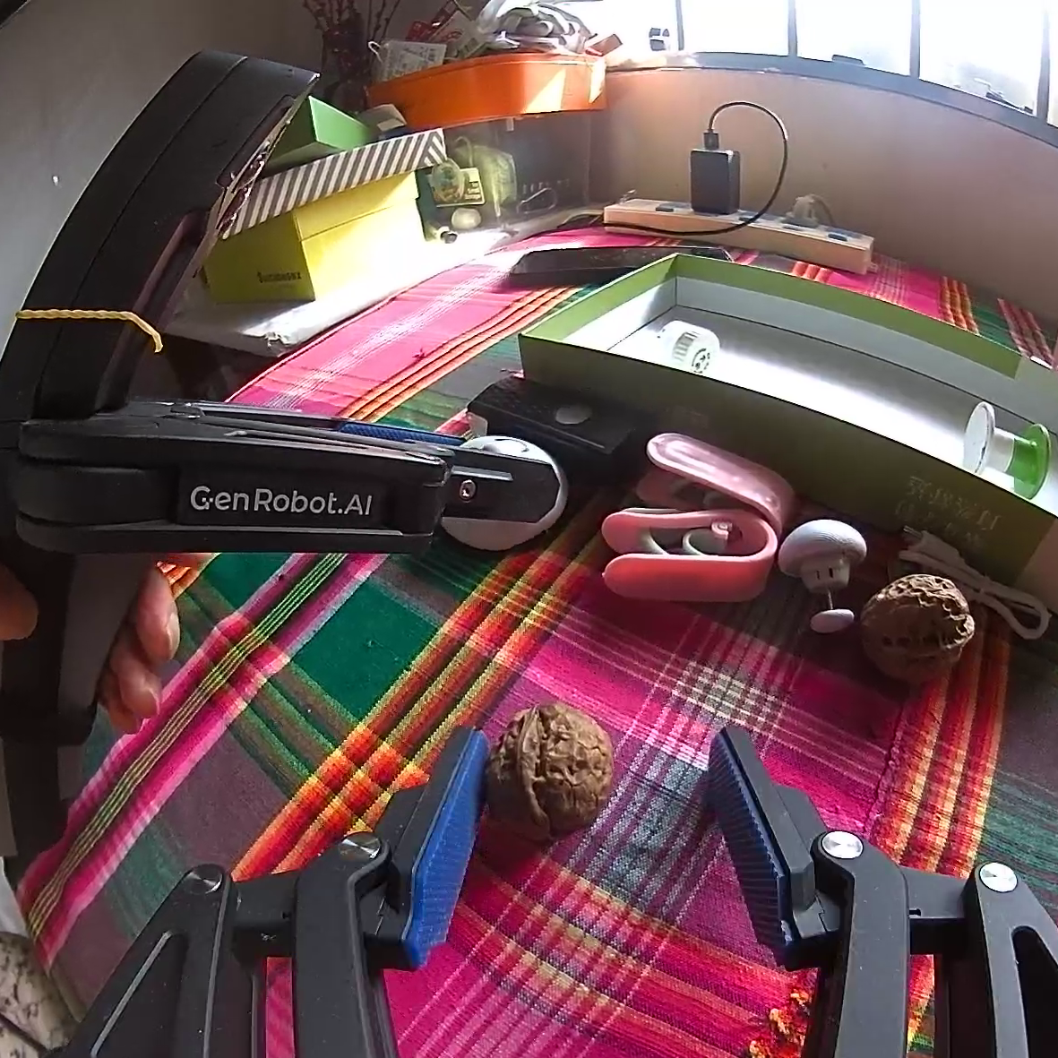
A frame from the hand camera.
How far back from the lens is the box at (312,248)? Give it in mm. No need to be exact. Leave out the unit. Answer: 365
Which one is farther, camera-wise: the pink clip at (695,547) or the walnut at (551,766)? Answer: pink clip
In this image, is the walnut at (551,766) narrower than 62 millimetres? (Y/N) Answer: Y
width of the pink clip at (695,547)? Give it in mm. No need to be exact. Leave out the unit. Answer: 43
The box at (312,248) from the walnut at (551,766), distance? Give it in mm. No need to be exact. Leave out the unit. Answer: 492
